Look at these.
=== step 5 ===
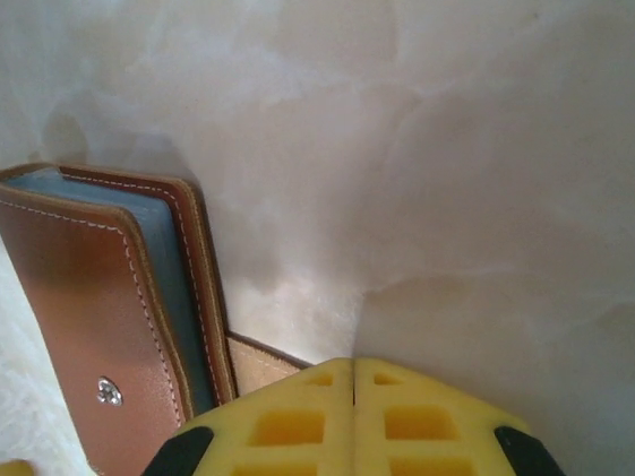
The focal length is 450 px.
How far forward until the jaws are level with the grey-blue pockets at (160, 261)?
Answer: About 0.5 inches
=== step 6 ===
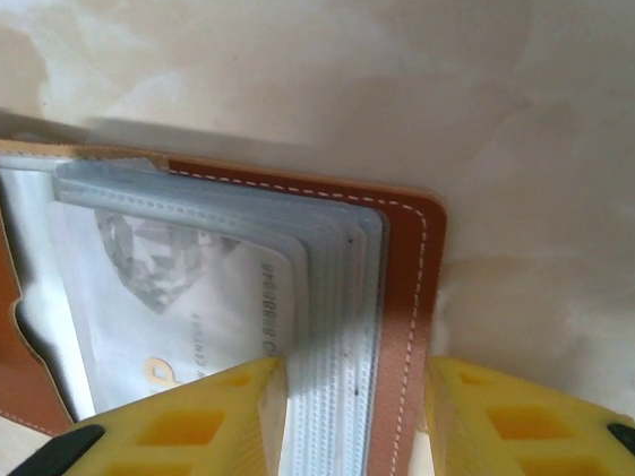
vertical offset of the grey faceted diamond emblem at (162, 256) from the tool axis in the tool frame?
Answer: Up by 1.0 inches
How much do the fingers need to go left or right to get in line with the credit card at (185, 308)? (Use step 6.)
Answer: Left by 1.4 inches
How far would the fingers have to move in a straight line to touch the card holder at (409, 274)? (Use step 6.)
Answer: About 1.0 inches
